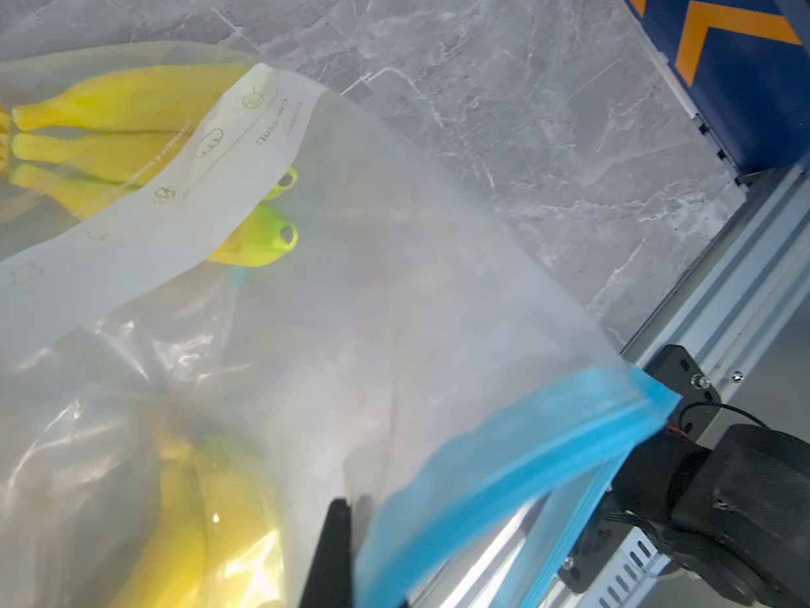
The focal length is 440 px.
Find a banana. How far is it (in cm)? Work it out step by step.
Location: (153, 97)
Edges: (130, 69), (131, 131)
Span in the image = √((131 − 130)² + (131 − 69)²) = 62 px
Physical span ≈ 3.7 cm
Depth = focal length × physical span / span in the image = 440 × 3.7 / 62 = 26.3 cm
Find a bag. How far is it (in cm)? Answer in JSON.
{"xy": [17, 193], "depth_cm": 26.2}
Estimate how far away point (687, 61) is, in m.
0.436
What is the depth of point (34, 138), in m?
0.262
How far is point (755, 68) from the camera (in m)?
0.397
